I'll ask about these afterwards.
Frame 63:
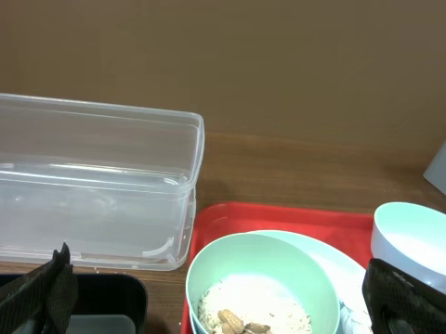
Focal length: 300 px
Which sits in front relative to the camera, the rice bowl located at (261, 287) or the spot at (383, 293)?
spot at (383, 293)
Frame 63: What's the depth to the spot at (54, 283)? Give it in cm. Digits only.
8.3
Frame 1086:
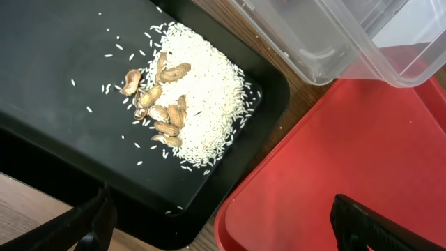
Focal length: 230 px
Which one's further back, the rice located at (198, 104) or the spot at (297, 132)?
spot at (297, 132)
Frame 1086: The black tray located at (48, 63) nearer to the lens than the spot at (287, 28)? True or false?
True.
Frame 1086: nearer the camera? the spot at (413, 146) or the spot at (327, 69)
spot at (327, 69)
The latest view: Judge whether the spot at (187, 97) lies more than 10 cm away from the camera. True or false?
True.
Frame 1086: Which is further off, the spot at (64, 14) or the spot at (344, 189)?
spot at (344, 189)
